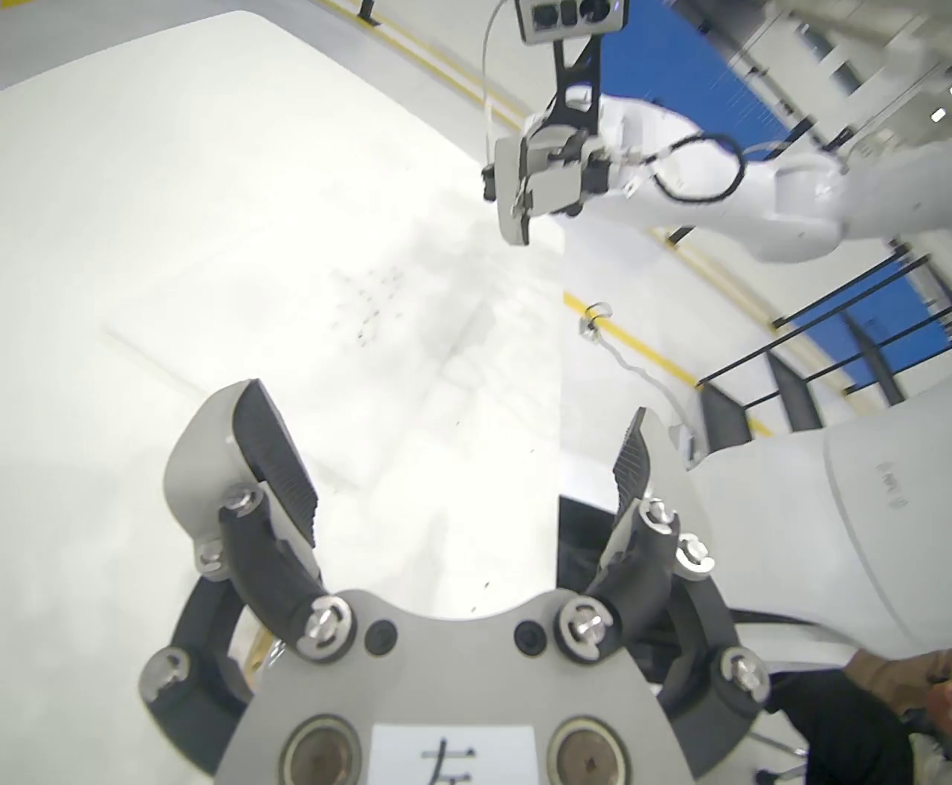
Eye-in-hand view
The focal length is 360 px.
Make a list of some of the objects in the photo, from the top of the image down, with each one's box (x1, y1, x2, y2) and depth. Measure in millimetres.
black metal railing: [698, 246, 952, 452]; 1872 mm
white power socket: [669, 424, 701, 470]; 1644 mm

